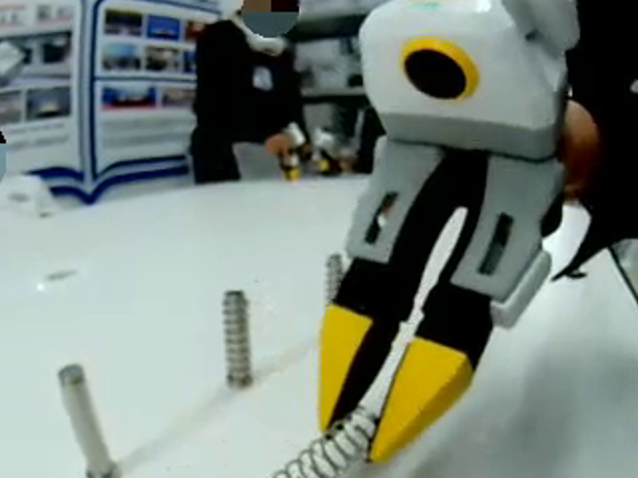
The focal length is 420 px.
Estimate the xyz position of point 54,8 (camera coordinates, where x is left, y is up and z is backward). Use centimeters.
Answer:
(131.4, 129.1, -165.3)

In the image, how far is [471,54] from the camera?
12.2 centimetres

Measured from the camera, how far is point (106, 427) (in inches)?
7.39

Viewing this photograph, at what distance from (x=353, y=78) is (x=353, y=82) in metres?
0.038

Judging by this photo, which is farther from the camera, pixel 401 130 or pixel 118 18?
pixel 118 18

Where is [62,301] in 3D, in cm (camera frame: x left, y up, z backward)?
(25.3, -5.1, -36.0)

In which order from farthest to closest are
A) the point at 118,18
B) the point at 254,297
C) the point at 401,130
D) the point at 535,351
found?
the point at 118,18 > the point at 254,297 > the point at 535,351 > the point at 401,130

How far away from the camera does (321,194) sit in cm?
109.0

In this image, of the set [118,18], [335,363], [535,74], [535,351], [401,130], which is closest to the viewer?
[535,74]

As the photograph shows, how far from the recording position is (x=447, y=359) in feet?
0.420

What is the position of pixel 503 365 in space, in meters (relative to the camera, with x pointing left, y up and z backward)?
(-0.132, -0.084, -0.269)

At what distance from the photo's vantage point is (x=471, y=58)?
4.86 inches

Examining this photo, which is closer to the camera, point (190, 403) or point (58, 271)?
point (190, 403)

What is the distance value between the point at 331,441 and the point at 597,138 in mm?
192

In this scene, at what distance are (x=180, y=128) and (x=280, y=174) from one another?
52.12 inches

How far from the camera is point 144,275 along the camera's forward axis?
0.435 meters

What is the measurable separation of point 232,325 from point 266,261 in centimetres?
26.3

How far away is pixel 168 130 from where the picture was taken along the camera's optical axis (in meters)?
2.419

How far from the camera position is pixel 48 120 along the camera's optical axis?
1794 mm

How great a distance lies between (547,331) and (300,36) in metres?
3.163

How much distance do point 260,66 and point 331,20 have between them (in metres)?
1.406

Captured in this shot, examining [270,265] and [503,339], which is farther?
[270,265]

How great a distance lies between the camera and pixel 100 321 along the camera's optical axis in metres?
0.317
